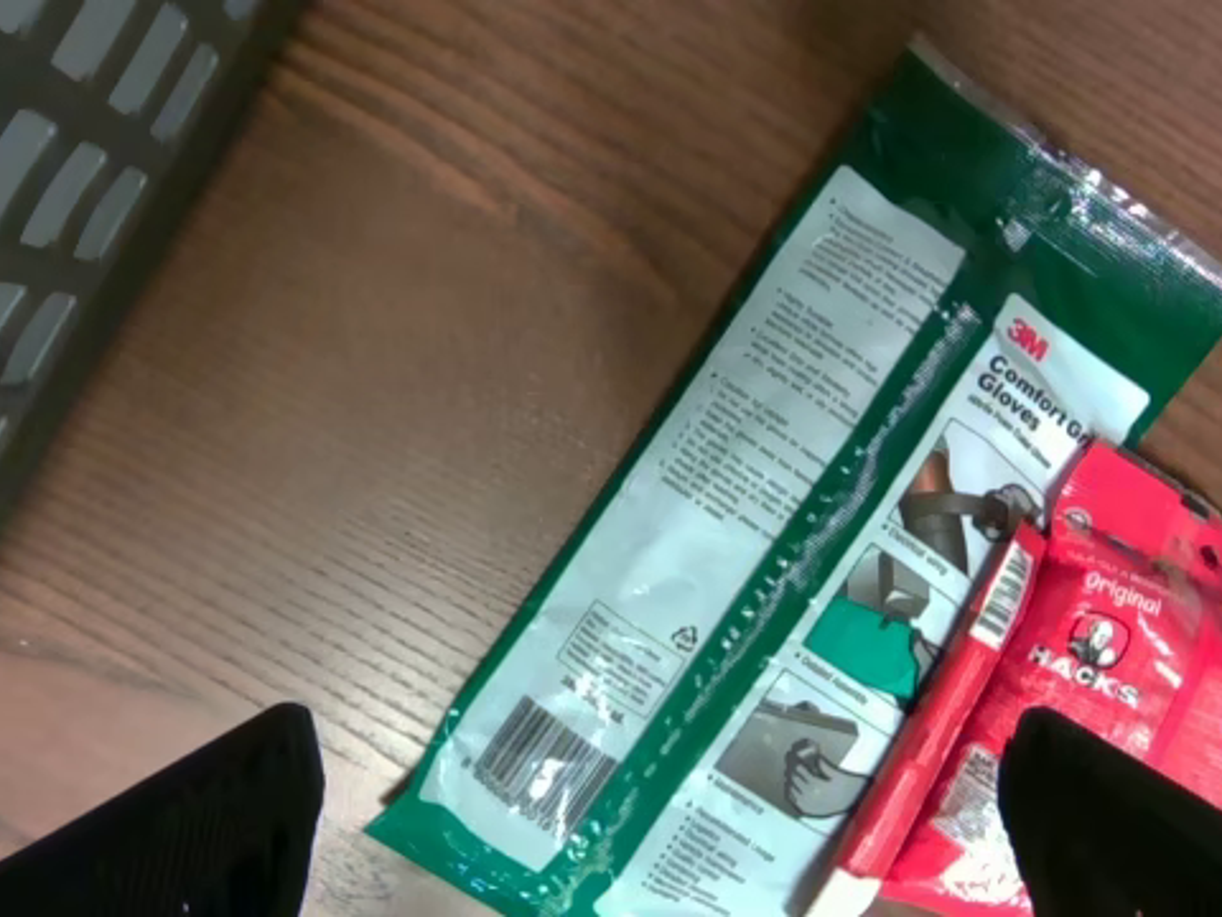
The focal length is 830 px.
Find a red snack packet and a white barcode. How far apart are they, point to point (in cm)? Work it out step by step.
Red snack packet: at (1172, 638), depth ≈ 24.8 cm
White barcode: at (543, 767), depth ≈ 25.8 cm
Difference across the image ≈ 19.6 cm
Depth difference = 25.8 - 24.8 = 1.0 cm
Straight-line distance = sqrt(difference across the image^2 + depth difference^2) = sqrt(19.6^2 + 1.0^2) = 19.6 cm
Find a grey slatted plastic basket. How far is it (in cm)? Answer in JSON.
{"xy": [34, 113], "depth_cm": 15.9}
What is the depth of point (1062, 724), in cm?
8.6
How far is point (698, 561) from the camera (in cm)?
25.8
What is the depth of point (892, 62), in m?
0.28
